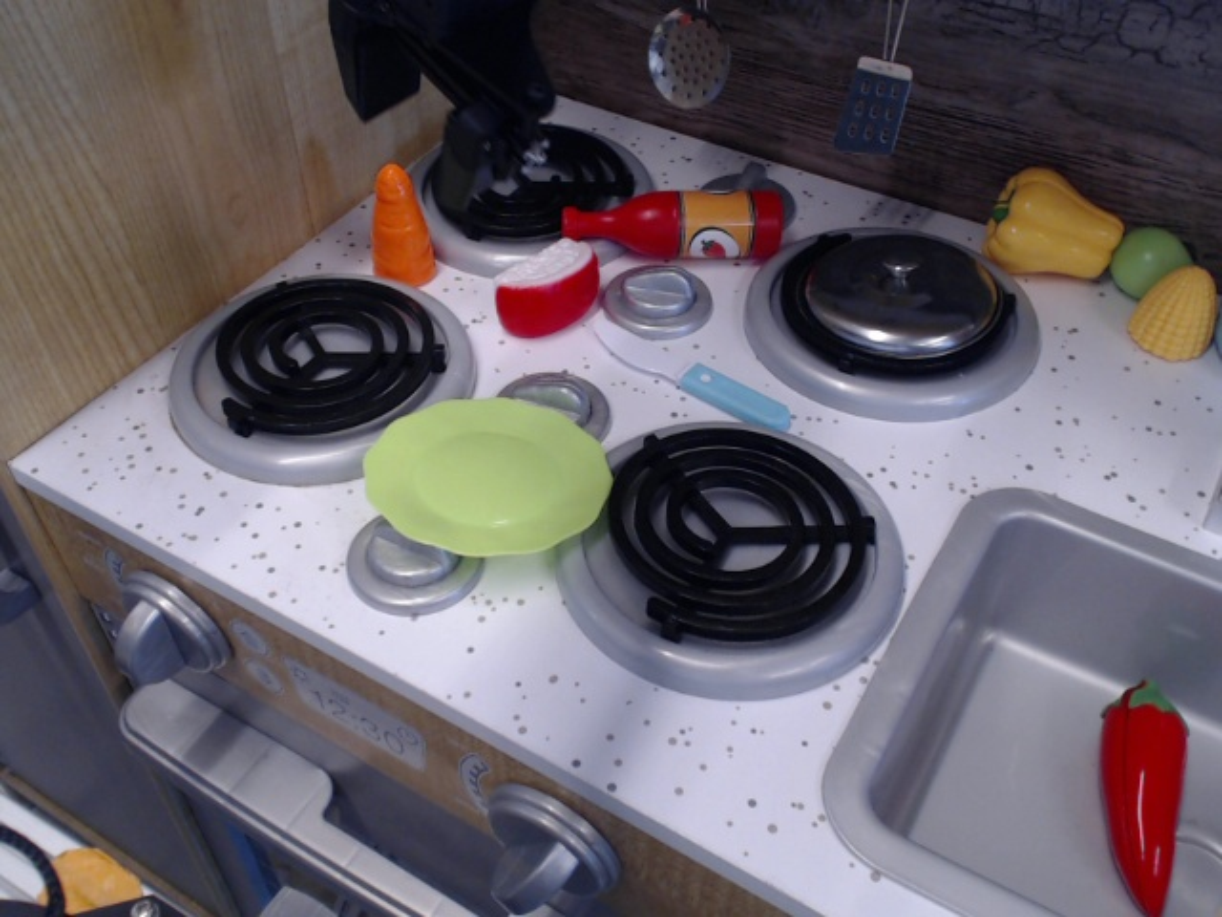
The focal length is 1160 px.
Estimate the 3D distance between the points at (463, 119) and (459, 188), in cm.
3.4
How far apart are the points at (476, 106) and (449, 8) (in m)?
0.037
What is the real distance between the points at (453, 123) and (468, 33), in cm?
2.8
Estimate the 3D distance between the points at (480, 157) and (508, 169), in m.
0.038
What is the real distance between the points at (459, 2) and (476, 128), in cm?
3.9
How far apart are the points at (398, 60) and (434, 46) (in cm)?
6.9
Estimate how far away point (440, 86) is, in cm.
38.6
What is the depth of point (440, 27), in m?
0.353
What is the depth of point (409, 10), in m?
0.358
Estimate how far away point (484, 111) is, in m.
0.373
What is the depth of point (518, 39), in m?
0.369
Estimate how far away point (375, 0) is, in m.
0.385
